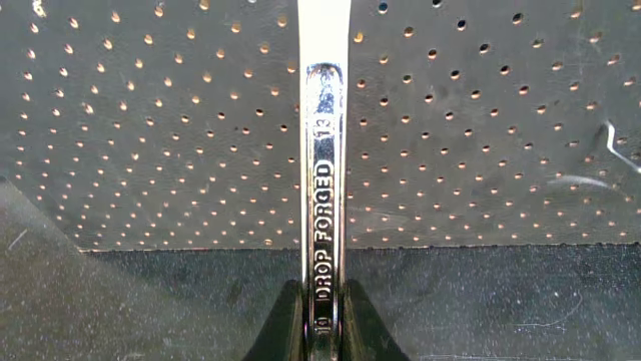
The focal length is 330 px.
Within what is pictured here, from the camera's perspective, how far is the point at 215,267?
30.7cm

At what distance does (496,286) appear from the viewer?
0.833 ft

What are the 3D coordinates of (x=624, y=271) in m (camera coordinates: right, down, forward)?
(0.238, 0.068, 0.246)

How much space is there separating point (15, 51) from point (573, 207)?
15.32 inches

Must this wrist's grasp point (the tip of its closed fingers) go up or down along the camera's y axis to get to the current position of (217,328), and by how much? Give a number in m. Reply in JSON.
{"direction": "down", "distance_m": 0.086}

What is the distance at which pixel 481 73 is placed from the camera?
178mm

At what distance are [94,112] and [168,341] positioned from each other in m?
0.188

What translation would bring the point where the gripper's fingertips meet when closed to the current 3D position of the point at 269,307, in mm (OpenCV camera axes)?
(-37, 70, 176)

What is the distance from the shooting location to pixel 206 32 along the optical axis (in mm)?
178

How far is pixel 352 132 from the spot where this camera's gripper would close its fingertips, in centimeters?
13.7

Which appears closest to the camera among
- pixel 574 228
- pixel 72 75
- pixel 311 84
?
pixel 311 84

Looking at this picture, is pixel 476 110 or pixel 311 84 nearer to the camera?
pixel 311 84

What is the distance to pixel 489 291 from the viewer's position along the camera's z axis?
253 millimetres

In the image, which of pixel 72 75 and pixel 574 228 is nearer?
pixel 72 75

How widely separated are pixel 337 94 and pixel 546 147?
0.194 metres

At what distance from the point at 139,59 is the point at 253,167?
3.92 inches

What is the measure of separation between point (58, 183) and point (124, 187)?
0.201 feet

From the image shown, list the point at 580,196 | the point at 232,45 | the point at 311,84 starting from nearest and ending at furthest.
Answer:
the point at 311,84, the point at 232,45, the point at 580,196

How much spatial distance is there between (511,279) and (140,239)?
1.105 feet

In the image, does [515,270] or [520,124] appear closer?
[520,124]

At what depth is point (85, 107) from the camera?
0.724 ft

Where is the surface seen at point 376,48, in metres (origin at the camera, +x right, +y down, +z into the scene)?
(0.034, -0.072, 0.175)

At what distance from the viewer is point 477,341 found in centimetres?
23.1

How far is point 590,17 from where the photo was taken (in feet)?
0.509

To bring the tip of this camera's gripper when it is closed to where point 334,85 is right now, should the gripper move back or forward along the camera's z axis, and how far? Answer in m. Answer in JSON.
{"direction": "back", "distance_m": 0.022}

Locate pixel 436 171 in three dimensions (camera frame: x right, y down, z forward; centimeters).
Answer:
(8.6, -0.7, 22.8)

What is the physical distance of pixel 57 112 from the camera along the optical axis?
0.743 feet
